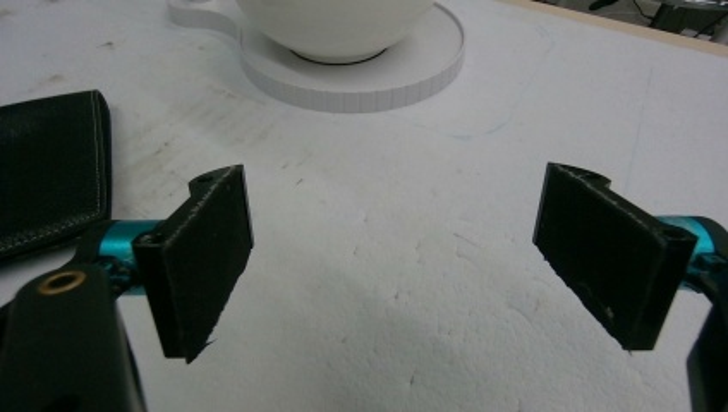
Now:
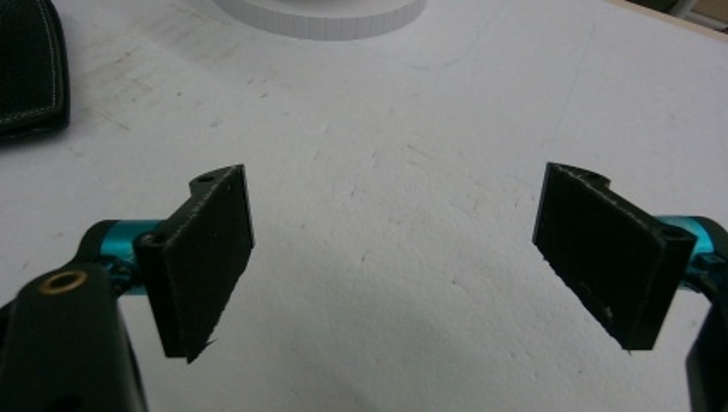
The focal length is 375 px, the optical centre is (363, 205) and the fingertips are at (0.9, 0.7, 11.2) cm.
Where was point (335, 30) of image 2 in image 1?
[370, 102]
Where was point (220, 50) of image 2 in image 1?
[255, 132]
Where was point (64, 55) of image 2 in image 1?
[107, 154]
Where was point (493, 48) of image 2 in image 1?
[540, 108]
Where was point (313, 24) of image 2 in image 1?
[348, 99]
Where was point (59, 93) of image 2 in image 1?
[103, 198]
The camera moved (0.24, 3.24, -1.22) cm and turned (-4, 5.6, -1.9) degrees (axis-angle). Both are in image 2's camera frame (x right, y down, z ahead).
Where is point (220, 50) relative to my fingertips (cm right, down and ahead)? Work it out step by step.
Same point in image 1: (255, 132)
Lens distortion: small
Without the rotation = (255, 132) rotated by (4, -5.6, 1.9) degrees = (215, 97)
Shift in y = 97 - 50 = 47 px
Pixels from centre = 97 - 205 = -108 px
Depth = (focal length · move down - pixels from centre · move ahead) / shift = (375 · 3.24 - (-108) · (-1.22)) / 47 = (1215 - 131.76) / 47 = 1083.24 / 47 = 23.0 cm
Right of the camera = (x - centre x) · depth / focal length = (220 - 363) · 23.0 / 375 = -8.8 cm
Down from the camera = (y - centre y) · depth / focal length = (50 - 205) · 23.0 / 375 = -9.5 cm
Offset = (right, down, depth) - fingertips = (-8.8, -9.5, 23.0) - (0.9, 0.7, 11.2) = (-9.7, -10.2, 11.8) cm
Is that point where the fingertips would close? no
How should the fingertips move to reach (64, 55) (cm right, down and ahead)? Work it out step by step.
Same point in image 1: (107, 154)
Lens distortion: small
Without the rotation = (107, 154) rotated by (4, -5.6, 1.9) degrees = (48, 112)
Shift in y = 112 - 55 = 57 px
Pixels from centre = 112 - 205 = -93 px
Depth = (focal length · move down - pixels from centre · move ahead) / shift = (375 · 3.24 - (-93) · (-1.22)) / 57 = (1215 - 113.46) / 57 = 1101.54 / 57 = 19.3 cm
Right of the camera ≈ -15.5 cm
Down from the camera ≈ -7.8 cm
Offset = (right, down, depth) - fingertips = (-15.5, -7.8, 19.3) - (0.9, 0.7, 11.2) = (-16.4, -8.5, 8.1) cm
Is that point where the fingertips would close? no
